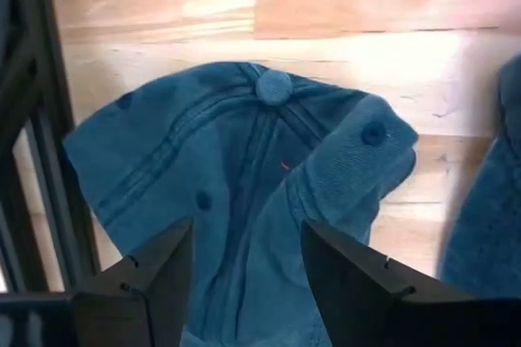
**Question:** How far should the hand move laterally to line up with the blue hat at pixel column 251, row 148 in centimeters?
**Answer:** 0.7 centimeters to the right

**Question:** Gripper needs to go left or right to reach the top button at pixel column 275, row 86?
**Answer:** right

**Question:** Side offset from my fingertips to the denim at pixel column 482, row 266 in centimeters?
**Answer:** 14.5 centimeters to the right

**Question:** How far in front of the tool tip does the denim at pixel column 482, row 266 sit along the approach axis, ignoring sideways offset in centimeters?
**Answer:** 5.7 centimeters

